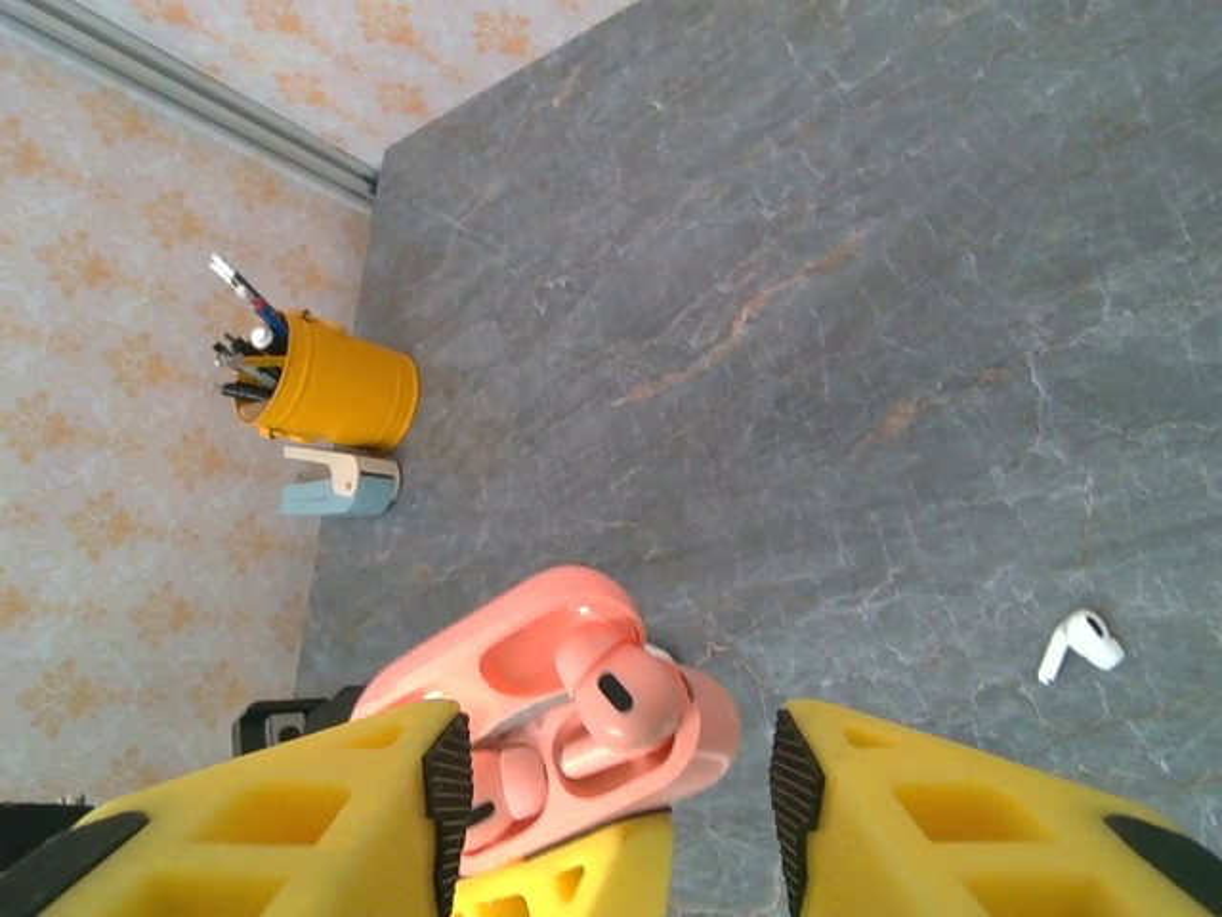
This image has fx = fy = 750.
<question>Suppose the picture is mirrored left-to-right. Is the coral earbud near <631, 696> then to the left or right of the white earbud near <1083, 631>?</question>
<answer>right</answer>
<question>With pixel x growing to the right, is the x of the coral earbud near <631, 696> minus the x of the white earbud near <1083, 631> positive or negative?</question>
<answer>negative</answer>
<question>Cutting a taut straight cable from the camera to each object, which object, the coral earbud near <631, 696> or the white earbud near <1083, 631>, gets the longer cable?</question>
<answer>the white earbud</answer>
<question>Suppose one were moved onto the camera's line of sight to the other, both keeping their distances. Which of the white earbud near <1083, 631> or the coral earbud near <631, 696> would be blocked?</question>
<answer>the white earbud</answer>
